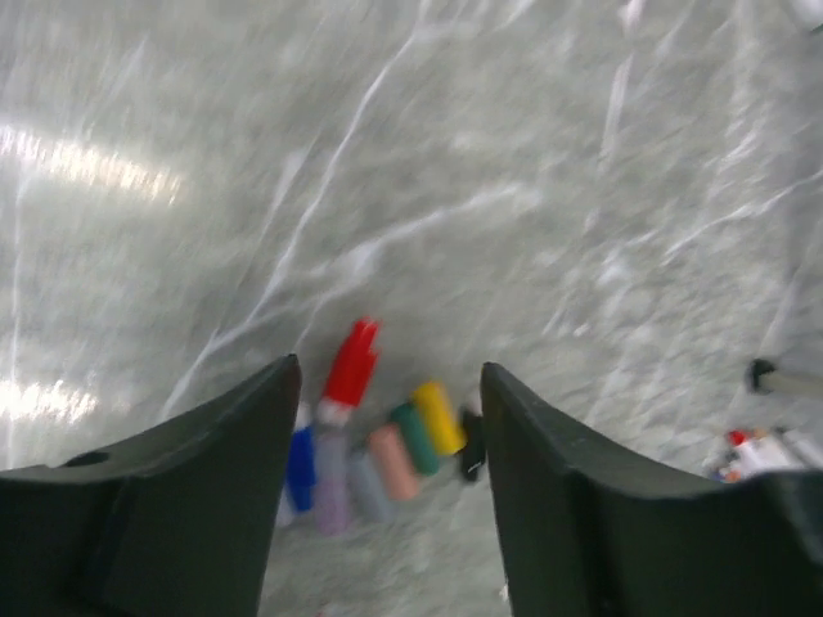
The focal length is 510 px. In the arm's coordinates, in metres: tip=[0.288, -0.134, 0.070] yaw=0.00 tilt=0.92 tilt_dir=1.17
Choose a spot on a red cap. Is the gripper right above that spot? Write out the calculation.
Red cap: at (355, 360)
Going straight down, the gripper lands at: (335, 350)
Error right in the image ≈ 0.006 m
Error up in the image ≈ -0.003 m
Image right, in the arm's axes = (cos(yaw), sin(yaw)) = (cos(0.00), sin(0.00)) = (1.000, 0.000)
Image up, in the arm's axes = (-sin(yaw), cos(yaw)) = (0.000, 1.000)
Move = error right × image right + error up × image up = 0.006 × (1.000, 0.000) + (-0.003) × (0.000, 1.000) = (0.006, -0.003) m
New position = tip + move = (0.288, -0.134) + (0.006, -0.003) = (0.294, -0.137) m
Length of the move = √(0.006² + (-0.003)²) = 0.007 m
Lined up (within 0.02 m)? 0.007 < 0.02, so yes
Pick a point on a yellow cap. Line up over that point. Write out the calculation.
Yellow cap: at (430, 397)
Going straight down, the gripper lands at: (335, 350)
Error right in the image ≈ 0.040 m
Error up in the image ≈ -0.021 m
Image right, in the arm's axes = (cos(yaw), sin(yaw)) = (cos(0.00), sin(0.00)) = (1.000, 0.000)
Image up, in the arm's axes = (-sin(yaw), cos(yaw)) = (0.000, 1.000)
Move = error right × image right + error up × image up = 0.040 × (1.000, 0.000) + (-0.021) × (0.000, 1.000) = (0.040, -0.021) m
New position = tip + move = (0.288, -0.134) + (0.040, -0.021) = (0.328, -0.155) m
Length of the move = √(0.040² + (-0.021)²) = 0.045 m
Already lined up (within 0.02 m)? 0.045 ≥ 0.02, so no
